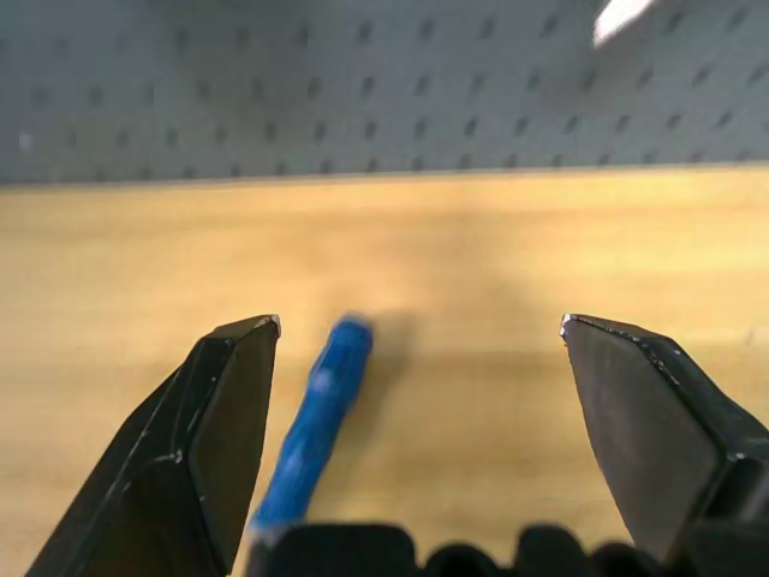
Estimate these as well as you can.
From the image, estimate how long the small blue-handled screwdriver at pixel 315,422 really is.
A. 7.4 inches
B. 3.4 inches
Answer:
B.
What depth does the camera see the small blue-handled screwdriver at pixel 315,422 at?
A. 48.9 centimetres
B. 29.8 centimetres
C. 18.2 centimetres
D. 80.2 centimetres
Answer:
C.
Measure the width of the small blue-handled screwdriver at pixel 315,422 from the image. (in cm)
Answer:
1.7 centimetres
